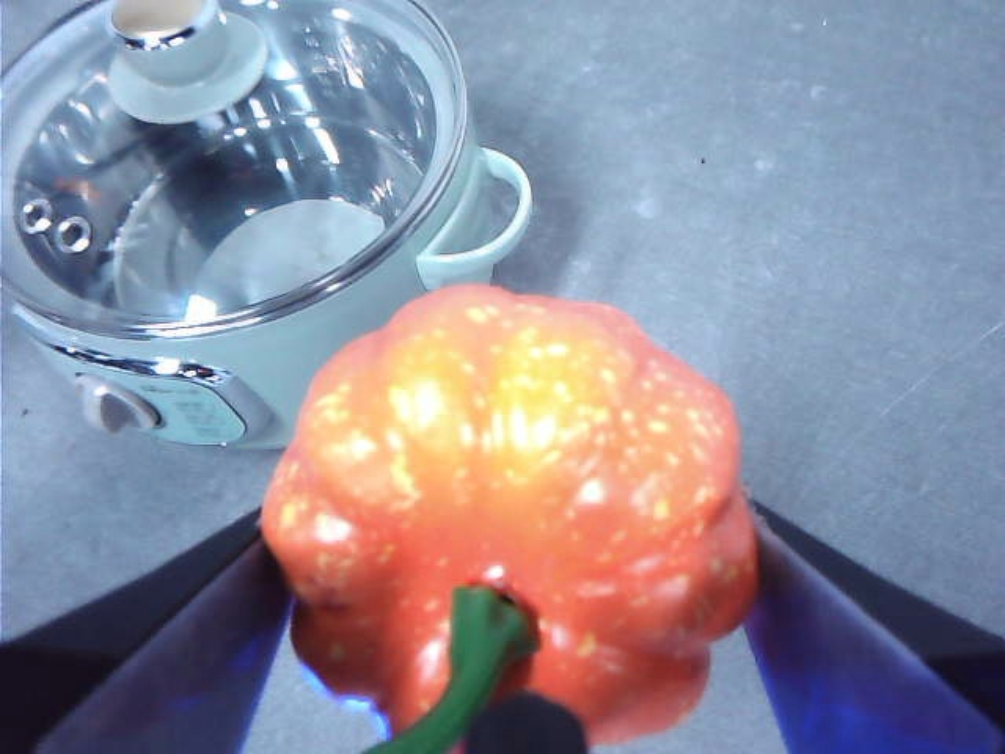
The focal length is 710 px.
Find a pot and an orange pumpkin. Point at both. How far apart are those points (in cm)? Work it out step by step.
Pot: pixel (171, 412), depth ≈ 32.8 cm
Orange pumpkin: pixel (518, 457), depth ≈ 9.4 cm
Difference across the image ≈ 15.9 cm
Depth difference = 32.8 − 9.4 = 23.4 cm
Total distance = √(difference across the image² + depth difference²) = √(15.9² + 23.4²) = 28.3 cm
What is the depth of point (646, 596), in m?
0.097
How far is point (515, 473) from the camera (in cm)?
9.4
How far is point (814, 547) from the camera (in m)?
0.117
